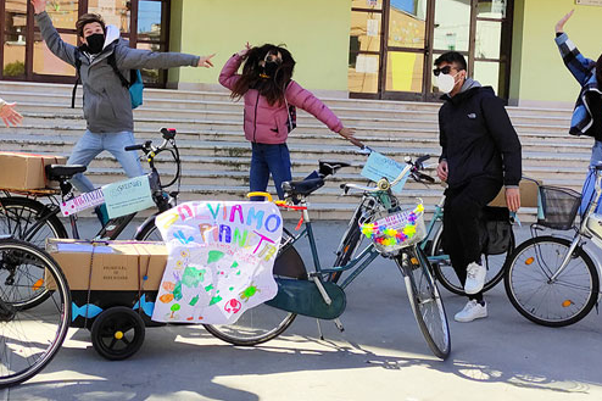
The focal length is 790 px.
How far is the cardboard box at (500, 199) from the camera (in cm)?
530.5
